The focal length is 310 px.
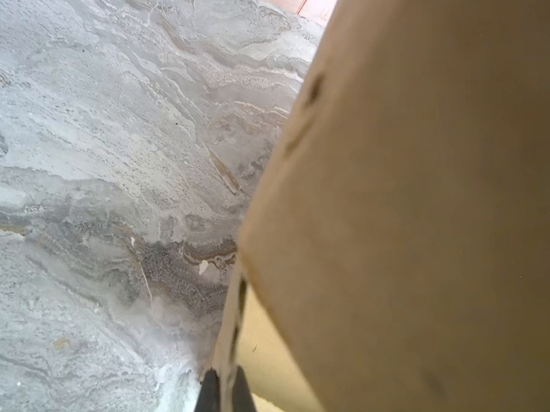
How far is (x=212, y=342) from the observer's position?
23.7cm

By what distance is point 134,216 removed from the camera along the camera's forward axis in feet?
0.772

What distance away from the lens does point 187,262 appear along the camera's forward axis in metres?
0.248

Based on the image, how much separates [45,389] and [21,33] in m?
0.267

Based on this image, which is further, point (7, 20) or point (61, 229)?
point (7, 20)

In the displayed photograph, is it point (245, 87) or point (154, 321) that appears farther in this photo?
point (245, 87)

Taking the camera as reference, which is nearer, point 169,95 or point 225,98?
point 169,95

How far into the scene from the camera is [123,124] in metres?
0.258

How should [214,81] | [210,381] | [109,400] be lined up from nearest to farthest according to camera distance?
1. [210,381]
2. [109,400]
3. [214,81]

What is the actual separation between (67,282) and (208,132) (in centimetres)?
18.4

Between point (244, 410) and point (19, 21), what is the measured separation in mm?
334

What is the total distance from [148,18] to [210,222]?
0.737 ft

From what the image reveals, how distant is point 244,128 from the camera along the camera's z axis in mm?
340

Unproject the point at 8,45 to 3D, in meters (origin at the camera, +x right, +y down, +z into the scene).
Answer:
(-0.223, -0.126, 0.223)

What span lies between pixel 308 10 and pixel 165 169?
37.3 centimetres

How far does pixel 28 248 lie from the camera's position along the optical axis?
18.5cm

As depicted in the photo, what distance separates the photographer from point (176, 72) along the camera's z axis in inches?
12.36

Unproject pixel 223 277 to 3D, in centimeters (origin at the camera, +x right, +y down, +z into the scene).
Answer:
(-4.6, 5.8, 26.3)

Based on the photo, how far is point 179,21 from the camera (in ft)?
1.125

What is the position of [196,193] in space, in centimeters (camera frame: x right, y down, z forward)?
(-7.4, -1.1, 27.6)

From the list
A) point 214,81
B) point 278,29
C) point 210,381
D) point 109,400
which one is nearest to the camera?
point 210,381

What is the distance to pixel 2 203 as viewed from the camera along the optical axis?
185mm

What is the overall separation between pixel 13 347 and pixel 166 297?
0.101 meters
